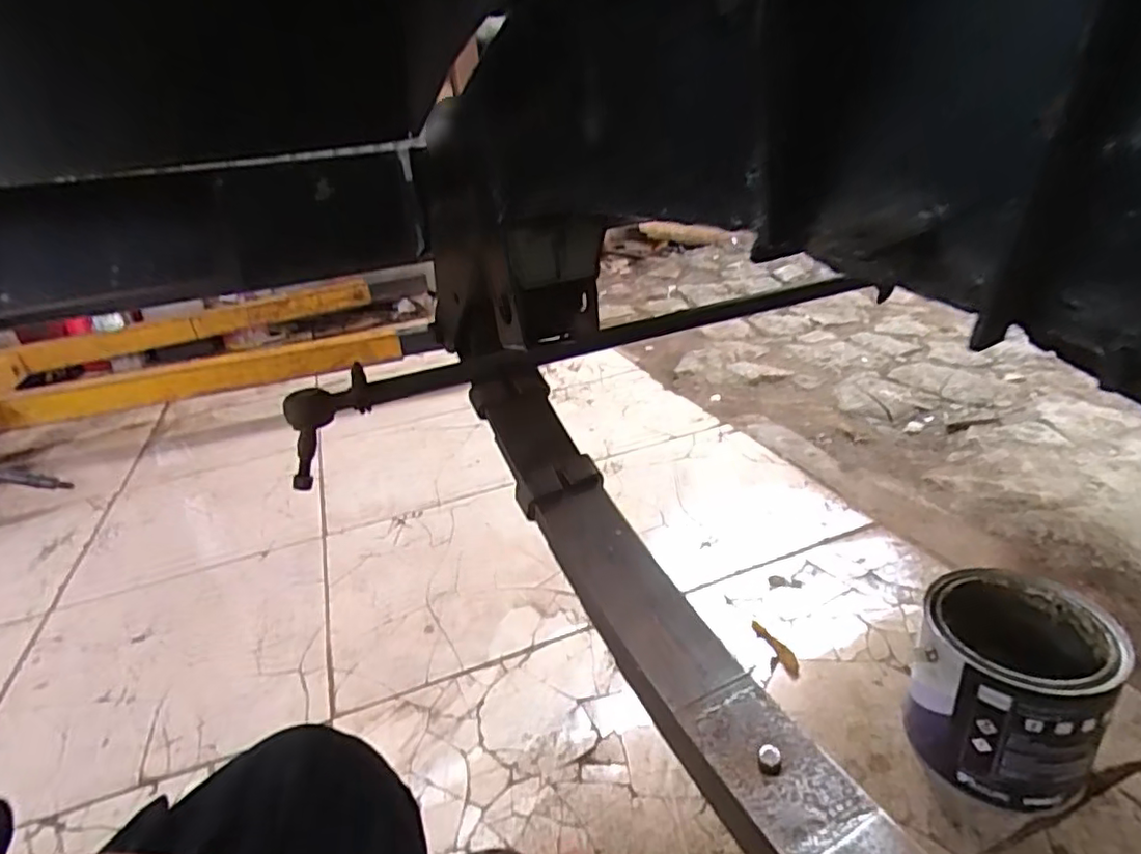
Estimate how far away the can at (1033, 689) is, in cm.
59.4
